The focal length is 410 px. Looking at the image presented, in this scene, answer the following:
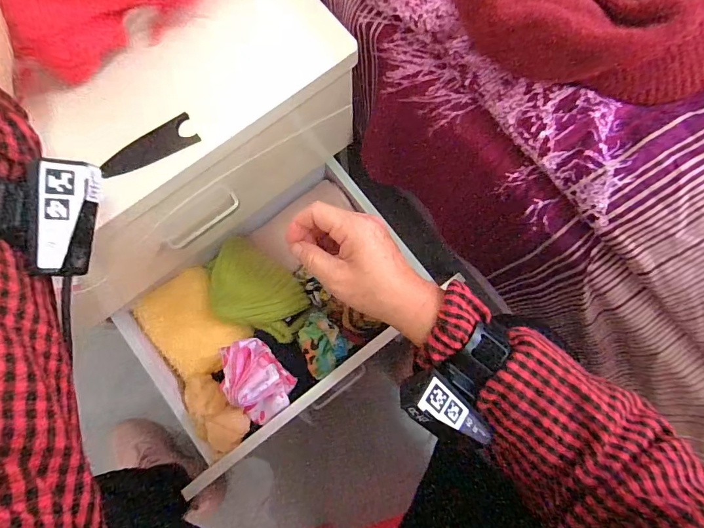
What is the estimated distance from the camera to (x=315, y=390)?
568mm

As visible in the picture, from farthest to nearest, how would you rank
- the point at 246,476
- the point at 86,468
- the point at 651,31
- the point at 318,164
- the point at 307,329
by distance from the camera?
the point at 246,476, the point at 318,164, the point at 307,329, the point at 651,31, the point at 86,468

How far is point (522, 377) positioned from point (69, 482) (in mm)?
285

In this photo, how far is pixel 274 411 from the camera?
568 millimetres

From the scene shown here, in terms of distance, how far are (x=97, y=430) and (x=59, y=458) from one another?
1.886 ft

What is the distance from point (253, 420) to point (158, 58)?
46.3 centimetres

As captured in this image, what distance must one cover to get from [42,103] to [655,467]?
590mm

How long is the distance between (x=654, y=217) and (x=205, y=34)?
0.459 metres

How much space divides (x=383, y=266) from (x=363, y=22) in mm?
296

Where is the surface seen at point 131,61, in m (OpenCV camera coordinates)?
(-0.224, -0.206, 0.415)

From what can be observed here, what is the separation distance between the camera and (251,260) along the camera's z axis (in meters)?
0.640

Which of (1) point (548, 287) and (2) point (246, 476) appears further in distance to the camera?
(2) point (246, 476)

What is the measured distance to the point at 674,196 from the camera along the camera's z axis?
33.6 cm

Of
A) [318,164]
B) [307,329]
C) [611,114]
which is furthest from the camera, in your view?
[318,164]

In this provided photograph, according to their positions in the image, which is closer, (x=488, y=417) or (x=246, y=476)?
(x=488, y=417)

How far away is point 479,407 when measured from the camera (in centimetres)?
29.9

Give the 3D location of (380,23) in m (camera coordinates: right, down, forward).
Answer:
(0.030, -0.251, 0.426)

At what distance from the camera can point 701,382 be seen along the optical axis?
1.169 ft

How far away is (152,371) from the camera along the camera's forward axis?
1.949 ft

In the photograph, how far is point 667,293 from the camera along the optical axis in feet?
1.137

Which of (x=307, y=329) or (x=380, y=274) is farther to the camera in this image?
(x=307, y=329)

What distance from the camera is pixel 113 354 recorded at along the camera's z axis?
2.463ft

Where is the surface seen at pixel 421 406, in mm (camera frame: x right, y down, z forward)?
(47, 98, 280)
